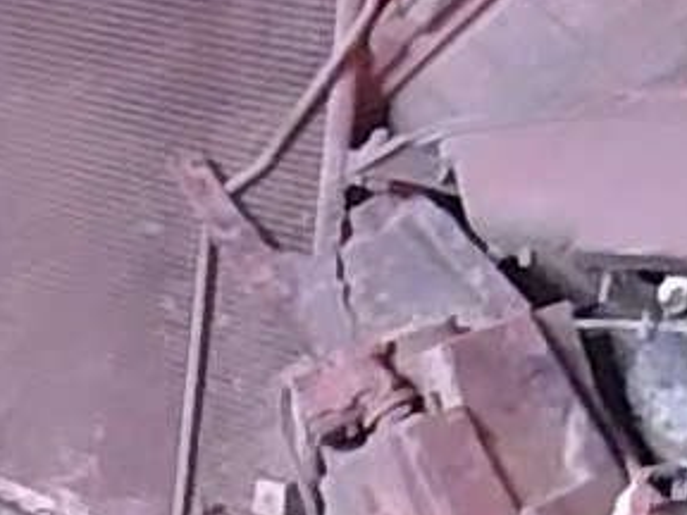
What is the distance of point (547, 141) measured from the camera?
97.7 cm

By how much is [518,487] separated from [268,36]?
375mm

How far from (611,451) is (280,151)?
323mm

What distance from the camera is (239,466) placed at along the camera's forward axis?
1.153 meters

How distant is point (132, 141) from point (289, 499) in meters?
0.295

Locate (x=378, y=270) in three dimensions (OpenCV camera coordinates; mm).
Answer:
(23, 9, 1049)

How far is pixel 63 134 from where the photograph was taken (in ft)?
3.855

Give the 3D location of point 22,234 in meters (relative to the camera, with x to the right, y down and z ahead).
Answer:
(-0.266, -0.019, 1.225)

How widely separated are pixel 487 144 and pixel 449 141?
0.029m

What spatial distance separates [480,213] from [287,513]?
30.1 centimetres

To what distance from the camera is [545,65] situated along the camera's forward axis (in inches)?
40.43

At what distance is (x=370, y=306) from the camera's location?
105.1 centimetres

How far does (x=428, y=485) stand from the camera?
2.777ft

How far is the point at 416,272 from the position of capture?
41.01 inches

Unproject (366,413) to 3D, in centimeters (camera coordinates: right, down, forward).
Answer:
(1.2, 8.9, 86.5)

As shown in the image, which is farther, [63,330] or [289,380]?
[63,330]

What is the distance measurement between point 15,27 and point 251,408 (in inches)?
14.03

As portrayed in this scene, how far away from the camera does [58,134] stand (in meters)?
1.177

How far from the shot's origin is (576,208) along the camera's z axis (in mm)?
942
